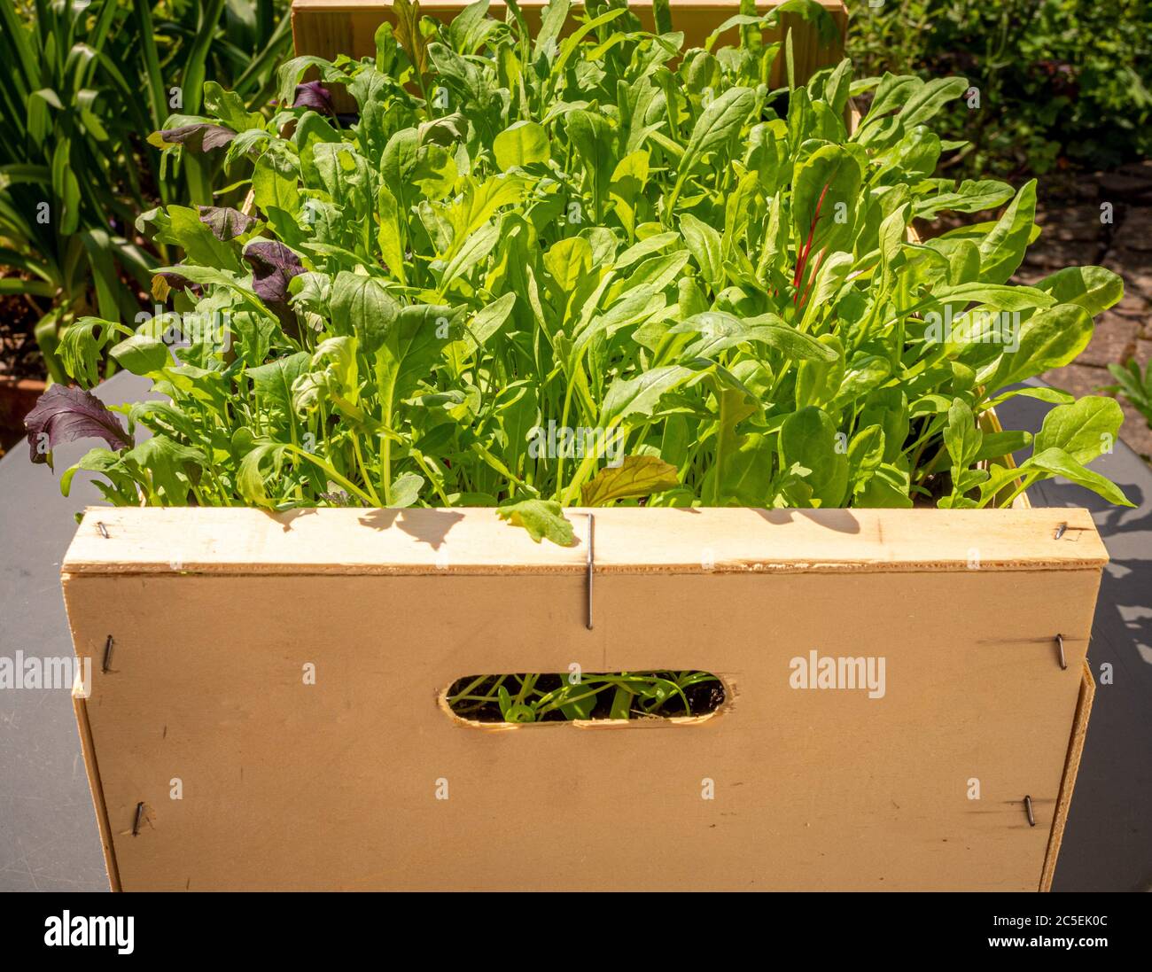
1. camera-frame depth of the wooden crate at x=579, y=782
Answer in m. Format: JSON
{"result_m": 0.645}
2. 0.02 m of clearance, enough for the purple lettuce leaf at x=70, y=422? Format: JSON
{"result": false}
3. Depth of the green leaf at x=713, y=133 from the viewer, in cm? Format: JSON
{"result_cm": 74.6}
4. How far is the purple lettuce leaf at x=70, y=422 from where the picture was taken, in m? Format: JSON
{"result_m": 0.656}
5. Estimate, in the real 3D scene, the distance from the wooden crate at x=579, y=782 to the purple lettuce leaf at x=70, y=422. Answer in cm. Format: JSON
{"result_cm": 21.7}
